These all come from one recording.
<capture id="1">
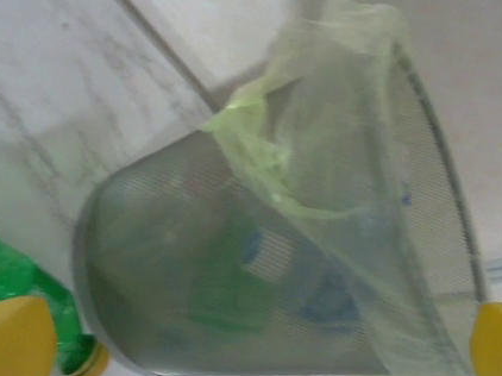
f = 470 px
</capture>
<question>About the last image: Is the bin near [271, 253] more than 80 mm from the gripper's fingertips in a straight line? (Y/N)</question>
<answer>Y</answer>
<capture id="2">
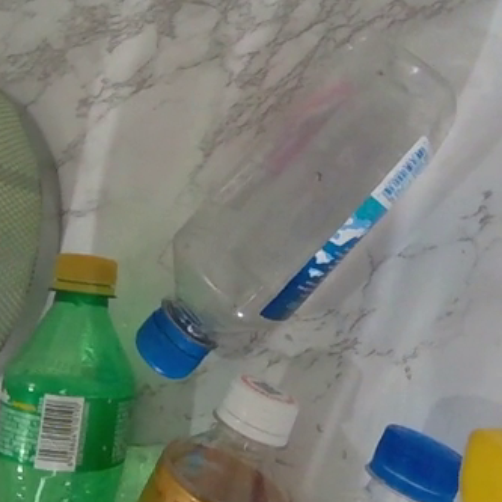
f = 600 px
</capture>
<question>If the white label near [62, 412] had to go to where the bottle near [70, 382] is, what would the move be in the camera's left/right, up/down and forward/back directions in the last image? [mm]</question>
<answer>2 mm to the right; 12 mm up; 5 mm forward</answer>
